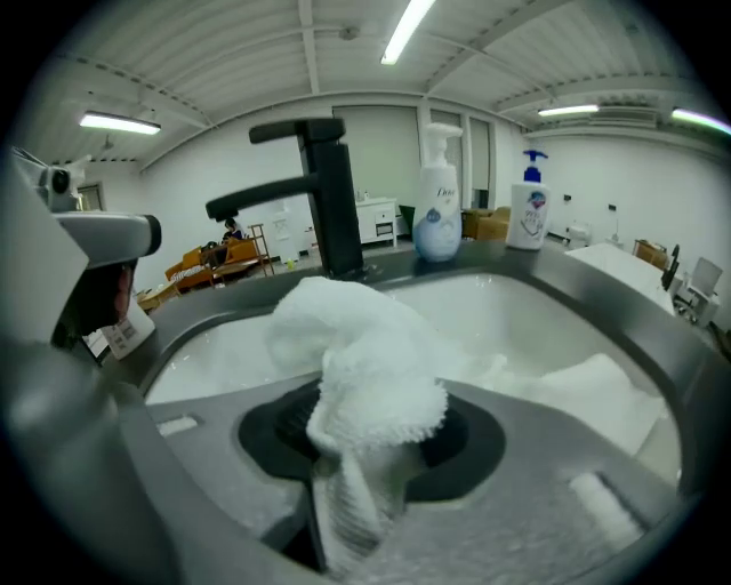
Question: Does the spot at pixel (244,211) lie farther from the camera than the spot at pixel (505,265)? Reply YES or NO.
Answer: YES

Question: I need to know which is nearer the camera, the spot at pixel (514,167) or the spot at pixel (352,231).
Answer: spot at pixel (352,231)

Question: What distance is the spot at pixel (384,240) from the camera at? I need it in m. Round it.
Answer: 3.1

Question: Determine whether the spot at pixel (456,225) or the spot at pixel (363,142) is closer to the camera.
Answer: spot at pixel (456,225)

